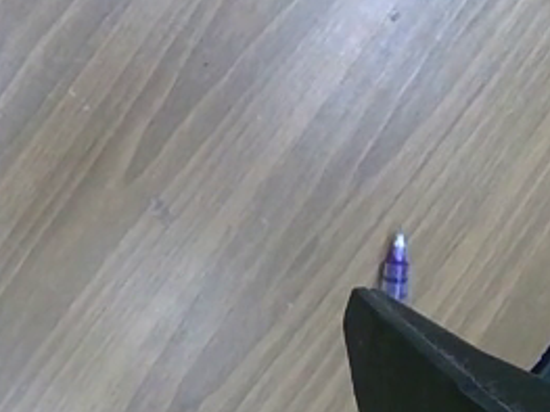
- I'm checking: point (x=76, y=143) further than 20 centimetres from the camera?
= Yes.
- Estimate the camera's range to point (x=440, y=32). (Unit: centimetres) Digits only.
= 32.3
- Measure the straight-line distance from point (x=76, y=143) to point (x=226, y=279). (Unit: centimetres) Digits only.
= 7.6
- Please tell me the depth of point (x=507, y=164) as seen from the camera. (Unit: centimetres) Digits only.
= 33.8
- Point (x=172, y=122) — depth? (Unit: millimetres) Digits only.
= 297
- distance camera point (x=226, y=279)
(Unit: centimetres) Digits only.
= 31.0
